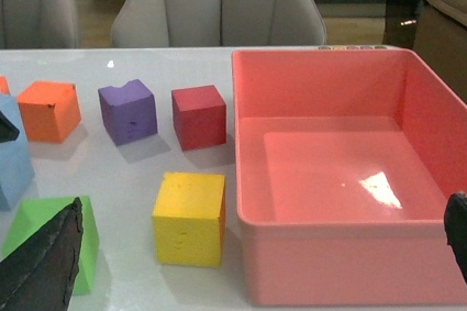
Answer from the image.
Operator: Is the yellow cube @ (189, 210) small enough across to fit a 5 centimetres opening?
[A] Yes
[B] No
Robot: B
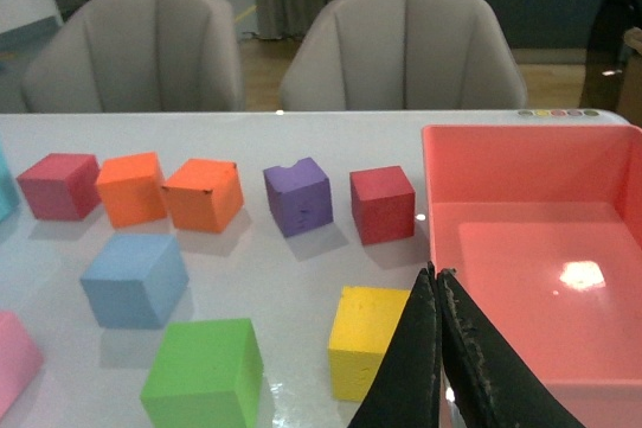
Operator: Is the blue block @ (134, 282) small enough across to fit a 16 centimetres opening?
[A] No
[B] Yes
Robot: B
